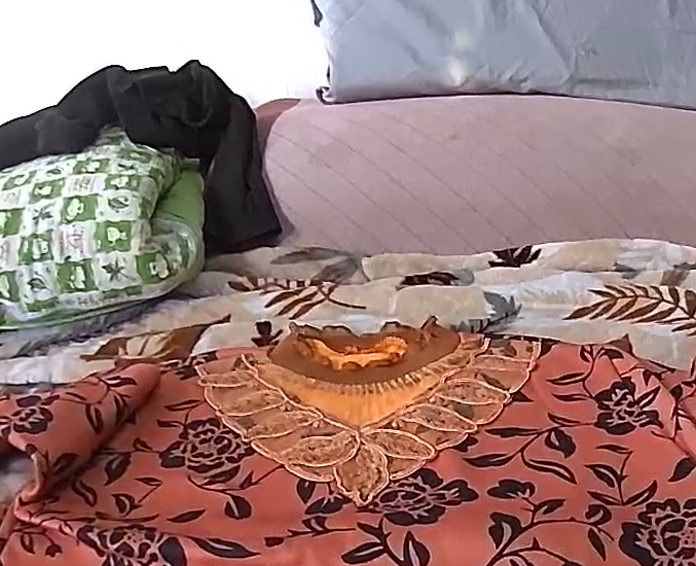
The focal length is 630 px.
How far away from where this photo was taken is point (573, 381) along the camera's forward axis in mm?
469

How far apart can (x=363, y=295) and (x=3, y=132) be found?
533 millimetres

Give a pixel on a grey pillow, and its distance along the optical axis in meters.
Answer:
(538, 5), 0.760 meters

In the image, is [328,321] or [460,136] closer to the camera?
[328,321]

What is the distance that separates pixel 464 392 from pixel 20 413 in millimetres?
338

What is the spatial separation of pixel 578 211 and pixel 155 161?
50.1cm

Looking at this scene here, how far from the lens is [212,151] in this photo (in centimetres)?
81.6

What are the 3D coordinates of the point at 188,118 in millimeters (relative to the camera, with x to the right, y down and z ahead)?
(-203, -222, 785)

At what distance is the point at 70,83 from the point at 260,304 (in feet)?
2.210

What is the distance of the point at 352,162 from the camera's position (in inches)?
29.43

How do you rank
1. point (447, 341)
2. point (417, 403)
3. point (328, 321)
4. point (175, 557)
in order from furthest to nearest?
point (328, 321), point (447, 341), point (417, 403), point (175, 557)

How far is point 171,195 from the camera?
0.784m

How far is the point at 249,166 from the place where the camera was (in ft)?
2.521

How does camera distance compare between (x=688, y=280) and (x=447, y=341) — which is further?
(x=688, y=280)

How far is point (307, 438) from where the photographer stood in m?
0.440

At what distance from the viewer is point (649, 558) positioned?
0.290m

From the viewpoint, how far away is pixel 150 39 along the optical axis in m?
0.974

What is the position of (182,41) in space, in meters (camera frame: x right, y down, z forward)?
(-0.268, -0.411, 0.965)
